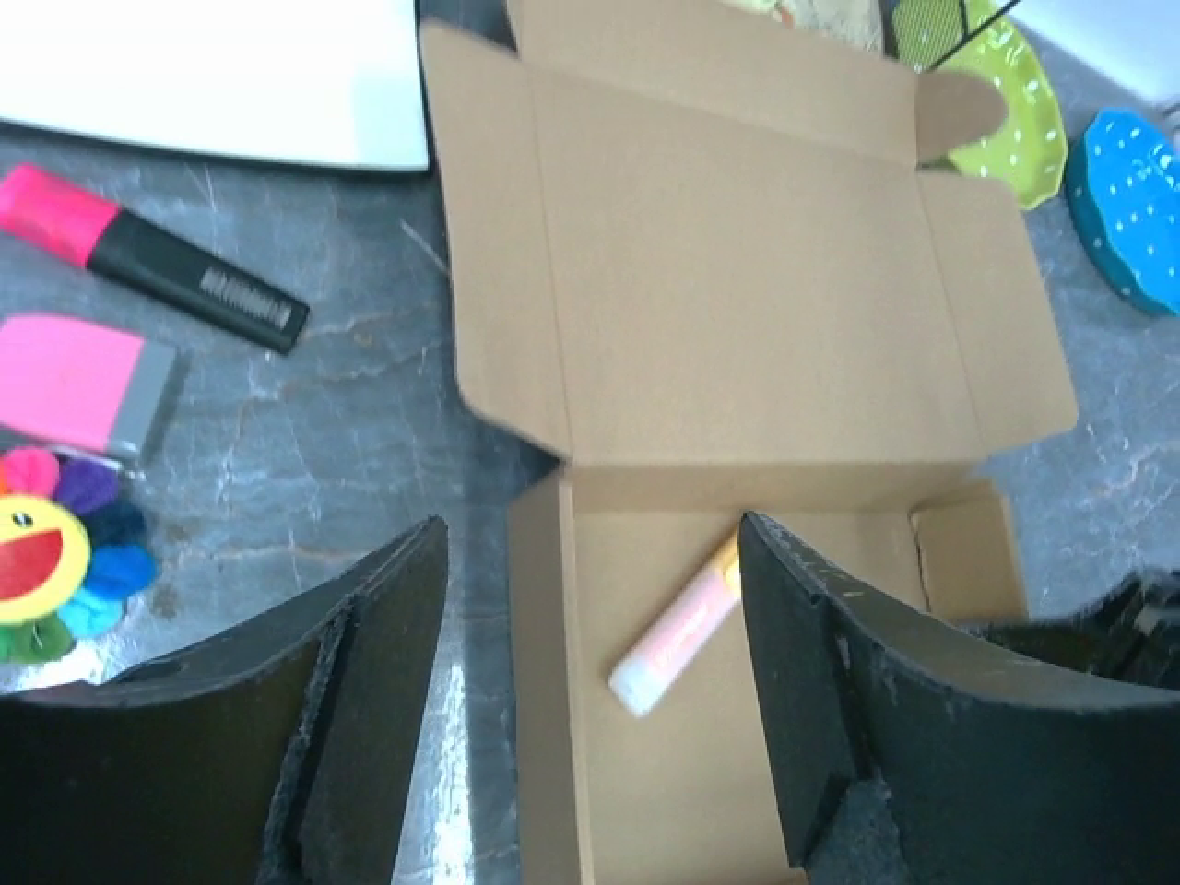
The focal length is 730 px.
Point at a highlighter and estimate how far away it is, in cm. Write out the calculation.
Pixel: (653, 664)
Edges: (667, 609), (705, 641)
Span in pixels = √((705 − 667)² + (641 − 609)²) = 50 px
Actual span ≈ 2.2 cm
Distance = focal length × actual span ÷ span in pixels = 730 × 2.2 ÷ 50 = 32.1 cm
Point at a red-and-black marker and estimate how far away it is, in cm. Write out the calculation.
Pixel: (47, 211)
Edges: (136, 289), (162, 231)
Span in pixels = √((162 − 136)² + (289 − 231)²) = 64 px
Actual span ≈ 2.3 cm
Distance = focal length × actual span ÷ span in pixels = 730 × 2.3 ÷ 64 = 26.2 cm
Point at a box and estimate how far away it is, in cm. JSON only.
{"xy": [723, 299], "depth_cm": 31.9}
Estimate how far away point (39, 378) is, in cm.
23.4
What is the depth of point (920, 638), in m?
0.087
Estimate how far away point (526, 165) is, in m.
0.281
